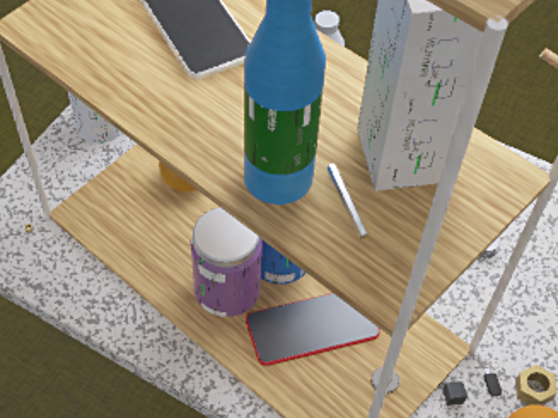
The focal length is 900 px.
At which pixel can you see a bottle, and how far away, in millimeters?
(284, 81), 656 millimeters

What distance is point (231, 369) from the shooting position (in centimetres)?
101.8

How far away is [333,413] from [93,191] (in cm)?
42.7

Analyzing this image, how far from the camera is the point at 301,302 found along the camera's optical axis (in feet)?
3.49

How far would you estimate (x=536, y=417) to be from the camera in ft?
3.07

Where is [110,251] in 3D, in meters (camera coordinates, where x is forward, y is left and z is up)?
(1.108, 0.210, -0.053)

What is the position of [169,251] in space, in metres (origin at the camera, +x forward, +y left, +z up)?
(1.111, 0.136, -0.053)

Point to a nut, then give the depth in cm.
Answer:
(543, 379), 102.5 cm

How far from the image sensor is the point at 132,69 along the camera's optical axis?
85.9 centimetres

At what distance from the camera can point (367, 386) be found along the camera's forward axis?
3.323 feet

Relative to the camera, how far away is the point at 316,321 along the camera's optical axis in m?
1.05

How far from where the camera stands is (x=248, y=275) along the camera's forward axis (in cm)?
99.6

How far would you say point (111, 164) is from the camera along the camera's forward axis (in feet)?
3.90
